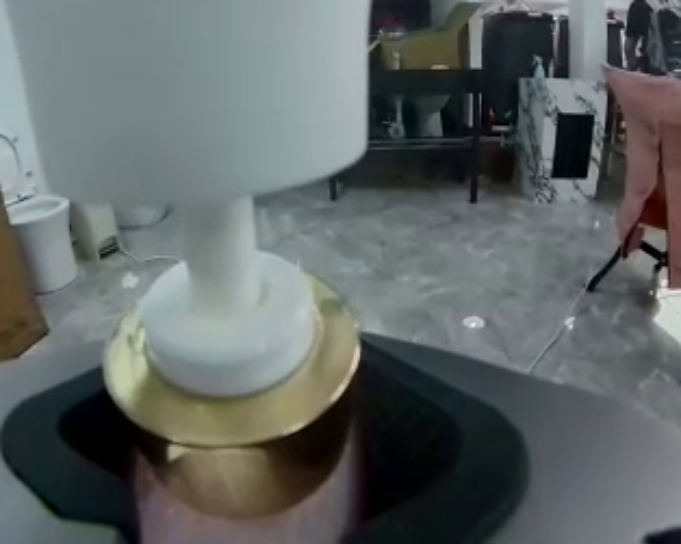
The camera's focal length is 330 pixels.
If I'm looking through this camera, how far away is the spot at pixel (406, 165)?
~8.2ft

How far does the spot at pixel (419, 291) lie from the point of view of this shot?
~4.5ft

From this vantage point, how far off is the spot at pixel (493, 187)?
~7.8ft

